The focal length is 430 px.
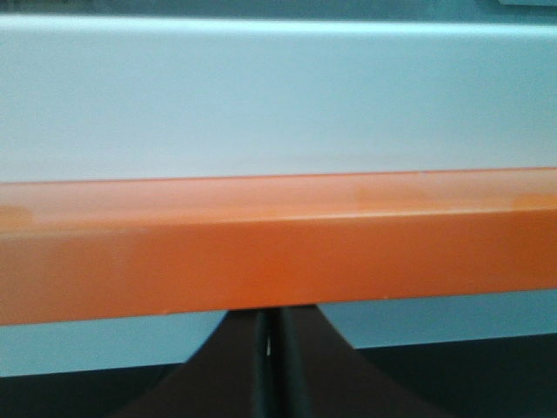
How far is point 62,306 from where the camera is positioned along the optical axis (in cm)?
9.0

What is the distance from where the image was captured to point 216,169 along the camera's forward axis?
0.373 feet

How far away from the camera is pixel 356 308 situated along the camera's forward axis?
0.179m

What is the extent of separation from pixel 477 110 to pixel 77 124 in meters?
0.102

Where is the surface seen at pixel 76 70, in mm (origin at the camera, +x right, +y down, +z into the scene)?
(-44, -27, 99)

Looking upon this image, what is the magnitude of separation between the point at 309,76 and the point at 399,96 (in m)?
0.024

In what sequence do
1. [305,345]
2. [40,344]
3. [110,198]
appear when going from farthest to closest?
1. [40,344]
2. [110,198]
3. [305,345]

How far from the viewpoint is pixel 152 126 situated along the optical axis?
10.7 cm

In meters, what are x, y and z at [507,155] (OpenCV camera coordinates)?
(0.067, -0.010, 0.121)

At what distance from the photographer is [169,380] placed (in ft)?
0.223

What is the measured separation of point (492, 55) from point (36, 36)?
0.108m

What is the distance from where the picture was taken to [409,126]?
0.114 meters

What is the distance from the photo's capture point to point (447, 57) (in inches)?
4.21

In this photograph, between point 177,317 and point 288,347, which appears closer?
point 288,347

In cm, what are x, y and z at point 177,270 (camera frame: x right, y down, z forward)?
(-1.9, 1.7, 9.0)

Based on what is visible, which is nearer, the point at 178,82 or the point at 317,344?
the point at 317,344

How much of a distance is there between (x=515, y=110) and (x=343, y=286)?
0.226 ft

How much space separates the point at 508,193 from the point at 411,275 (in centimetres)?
3.2

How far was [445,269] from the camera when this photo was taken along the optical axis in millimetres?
96

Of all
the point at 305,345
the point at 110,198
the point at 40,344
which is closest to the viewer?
the point at 305,345

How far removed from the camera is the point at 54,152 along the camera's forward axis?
10.9 centimetres

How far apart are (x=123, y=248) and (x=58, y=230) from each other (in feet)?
0.042

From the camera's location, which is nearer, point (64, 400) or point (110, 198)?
point (110, 198)
